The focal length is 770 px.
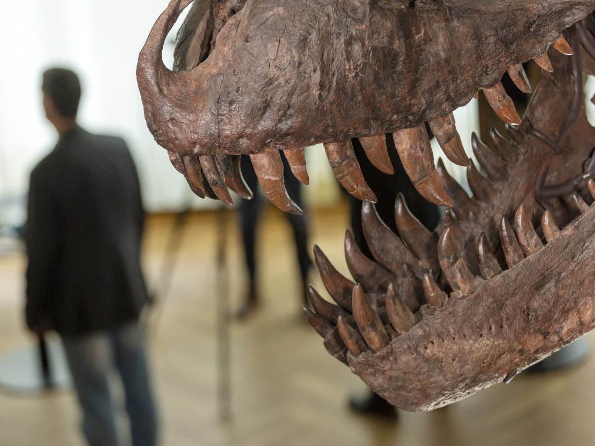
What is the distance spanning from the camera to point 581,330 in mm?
1068

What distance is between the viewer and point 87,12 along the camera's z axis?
6.62m

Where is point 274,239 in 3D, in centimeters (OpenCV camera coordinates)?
(-19, 14, 650)

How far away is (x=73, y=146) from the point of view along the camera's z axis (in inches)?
107

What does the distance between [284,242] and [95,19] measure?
254cm

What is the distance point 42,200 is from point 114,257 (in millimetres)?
334

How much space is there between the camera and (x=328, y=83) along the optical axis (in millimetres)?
912

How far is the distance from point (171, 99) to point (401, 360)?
0.49 m

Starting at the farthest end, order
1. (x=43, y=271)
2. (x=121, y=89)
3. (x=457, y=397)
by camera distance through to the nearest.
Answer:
(x=121, y=89) → (x=43, y=271) → (x=457, y=397)

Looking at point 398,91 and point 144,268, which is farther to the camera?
point 144,268

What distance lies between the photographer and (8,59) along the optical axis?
664 cm

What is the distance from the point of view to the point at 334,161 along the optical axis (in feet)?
3.11

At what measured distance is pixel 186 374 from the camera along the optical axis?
4.12m

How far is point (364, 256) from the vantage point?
1.24 metres

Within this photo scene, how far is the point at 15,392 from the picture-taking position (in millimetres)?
4019

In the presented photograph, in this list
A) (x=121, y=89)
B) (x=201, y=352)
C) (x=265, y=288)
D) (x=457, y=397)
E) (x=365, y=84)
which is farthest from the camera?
(x=121, y=89)

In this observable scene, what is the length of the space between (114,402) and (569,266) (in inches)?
89.8

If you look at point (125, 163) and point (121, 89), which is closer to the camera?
point (125, 163)

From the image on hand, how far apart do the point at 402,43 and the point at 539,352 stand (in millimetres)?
480

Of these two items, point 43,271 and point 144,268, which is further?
point 144,268

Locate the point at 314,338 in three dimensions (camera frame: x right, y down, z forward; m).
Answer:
(0.10, 0.67, 4.48)

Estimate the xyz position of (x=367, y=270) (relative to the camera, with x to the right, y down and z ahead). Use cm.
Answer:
(11, 8, 125)

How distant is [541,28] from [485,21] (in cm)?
9
